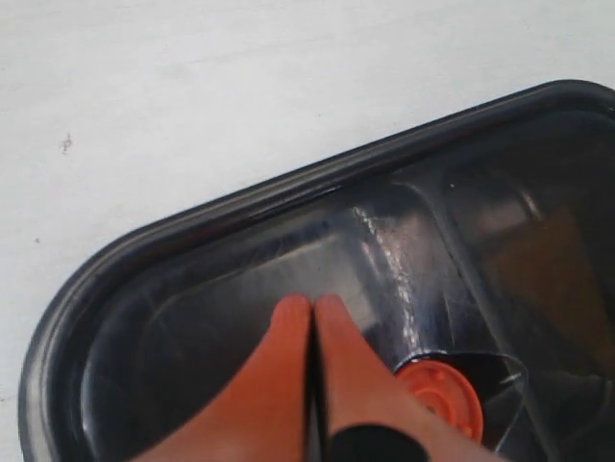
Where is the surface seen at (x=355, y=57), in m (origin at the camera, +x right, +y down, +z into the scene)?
(0.021, -0.066, 0.204)

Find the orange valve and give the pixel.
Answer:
(440, 395)

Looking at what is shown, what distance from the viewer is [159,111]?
0.179 metres

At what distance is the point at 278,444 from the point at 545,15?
0.246 meters

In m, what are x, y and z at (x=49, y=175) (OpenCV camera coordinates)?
(-0.089, -0.012, 0.165)

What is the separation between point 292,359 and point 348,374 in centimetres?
1.1

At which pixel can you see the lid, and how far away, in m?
[192, 226], 0.164 m

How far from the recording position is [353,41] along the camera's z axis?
0.205 m

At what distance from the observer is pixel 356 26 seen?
207 mm

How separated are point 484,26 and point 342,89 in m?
0.081

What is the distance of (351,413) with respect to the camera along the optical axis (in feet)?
0.228

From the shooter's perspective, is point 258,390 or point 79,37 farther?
point 79,37

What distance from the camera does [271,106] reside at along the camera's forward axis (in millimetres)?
191

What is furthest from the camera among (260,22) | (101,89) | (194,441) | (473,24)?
(473,24)

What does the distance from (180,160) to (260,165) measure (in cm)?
3.0

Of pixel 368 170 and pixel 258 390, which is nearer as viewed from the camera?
pixel 258 390

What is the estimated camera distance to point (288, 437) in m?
0.063

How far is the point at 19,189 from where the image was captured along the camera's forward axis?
6.39 inches

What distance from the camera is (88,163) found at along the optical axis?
0.169 m
